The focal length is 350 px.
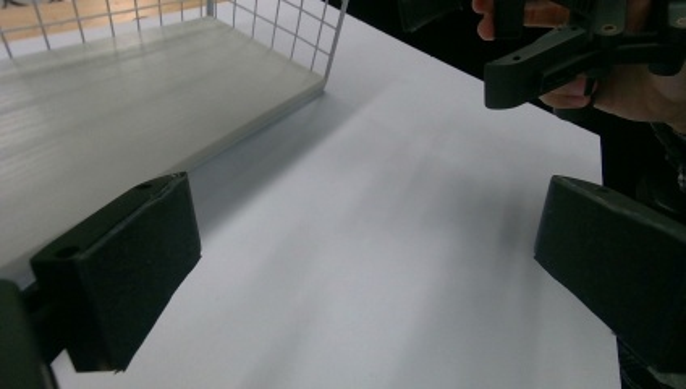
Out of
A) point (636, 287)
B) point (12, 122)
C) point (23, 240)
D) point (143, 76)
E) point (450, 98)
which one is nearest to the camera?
point (636, 287)

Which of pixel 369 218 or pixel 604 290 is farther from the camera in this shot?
pixel 369 218

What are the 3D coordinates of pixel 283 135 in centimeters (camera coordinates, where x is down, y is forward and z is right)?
(-5.0, 29.4, -4.9)

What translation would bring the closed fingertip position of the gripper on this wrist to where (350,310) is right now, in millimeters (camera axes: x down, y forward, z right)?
(64, 88, -6)

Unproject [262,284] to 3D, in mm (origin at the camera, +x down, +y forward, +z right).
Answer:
(50, 196, -45)

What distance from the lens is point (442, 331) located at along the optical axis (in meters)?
0.206

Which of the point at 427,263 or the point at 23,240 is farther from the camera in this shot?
the point at 427,263

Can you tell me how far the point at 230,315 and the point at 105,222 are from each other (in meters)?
0.133

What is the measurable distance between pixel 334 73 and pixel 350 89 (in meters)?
0.033

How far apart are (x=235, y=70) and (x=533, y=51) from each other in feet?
0.827

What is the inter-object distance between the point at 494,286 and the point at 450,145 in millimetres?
160

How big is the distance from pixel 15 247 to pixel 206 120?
0.134 m

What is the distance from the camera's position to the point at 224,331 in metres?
0.173

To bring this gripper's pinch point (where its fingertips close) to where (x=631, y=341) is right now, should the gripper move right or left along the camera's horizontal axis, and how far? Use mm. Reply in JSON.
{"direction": "right", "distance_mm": 46}

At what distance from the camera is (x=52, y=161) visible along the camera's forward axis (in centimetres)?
19.8

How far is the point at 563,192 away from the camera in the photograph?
84 millimetres

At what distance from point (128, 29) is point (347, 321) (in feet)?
1.053

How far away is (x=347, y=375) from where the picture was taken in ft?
0.573

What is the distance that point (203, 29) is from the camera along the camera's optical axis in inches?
13.78

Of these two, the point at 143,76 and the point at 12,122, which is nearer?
the point at 12,122

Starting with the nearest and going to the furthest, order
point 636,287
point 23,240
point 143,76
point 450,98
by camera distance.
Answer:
point 636,287 → point 23,240 → point 143,76 → point 450,98

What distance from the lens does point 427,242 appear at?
0.254m

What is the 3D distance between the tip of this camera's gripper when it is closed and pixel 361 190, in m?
0.161

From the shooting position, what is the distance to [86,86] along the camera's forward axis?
248mm

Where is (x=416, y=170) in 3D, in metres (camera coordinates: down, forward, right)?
(-0.021, 0.310, 0.065)

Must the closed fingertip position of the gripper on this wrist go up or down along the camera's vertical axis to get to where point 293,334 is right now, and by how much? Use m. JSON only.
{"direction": "down", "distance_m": 0.070}

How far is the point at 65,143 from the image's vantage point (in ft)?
0.688
